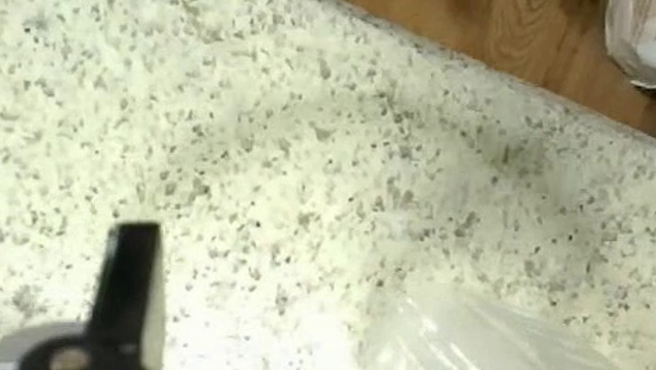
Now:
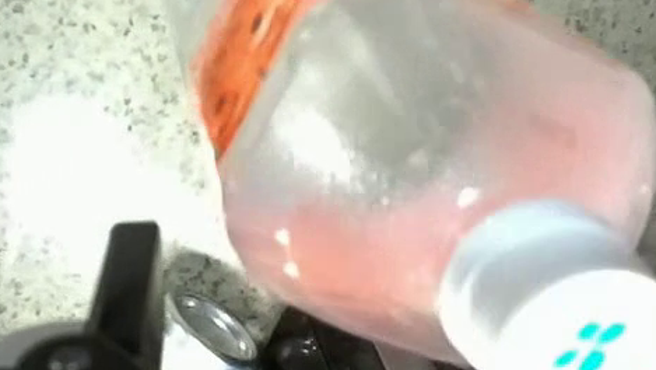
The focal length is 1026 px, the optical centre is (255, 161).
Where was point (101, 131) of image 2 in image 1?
out of view
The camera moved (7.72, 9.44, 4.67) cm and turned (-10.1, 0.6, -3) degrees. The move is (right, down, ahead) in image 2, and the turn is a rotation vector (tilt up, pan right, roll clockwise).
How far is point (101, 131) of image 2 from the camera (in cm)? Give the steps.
In image 1: out of view, so can't triangulate
Depth ~ 44.7 cm
